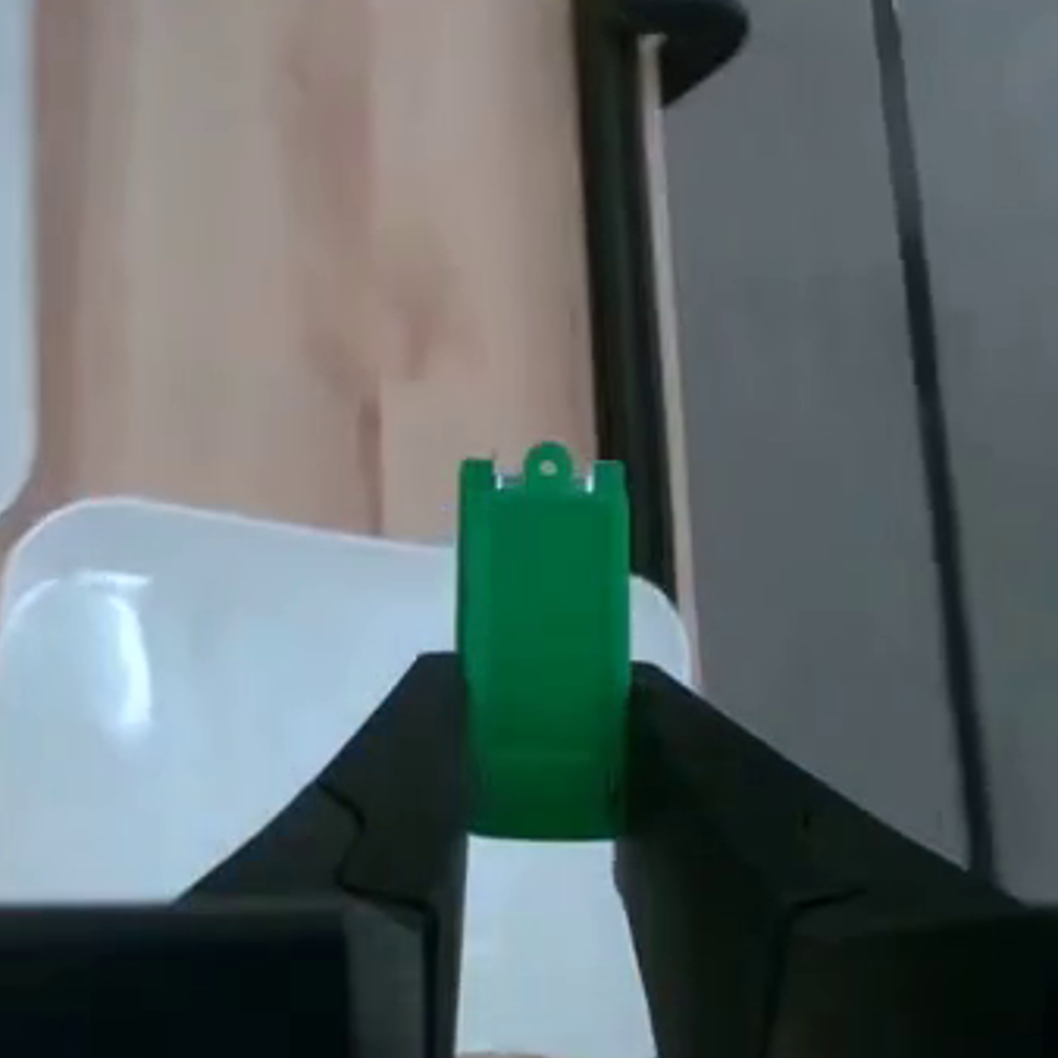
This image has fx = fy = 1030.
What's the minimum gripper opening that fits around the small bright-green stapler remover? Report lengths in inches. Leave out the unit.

0.7

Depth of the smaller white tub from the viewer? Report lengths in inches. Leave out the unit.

9.9

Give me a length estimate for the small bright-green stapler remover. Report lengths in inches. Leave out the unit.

1.5

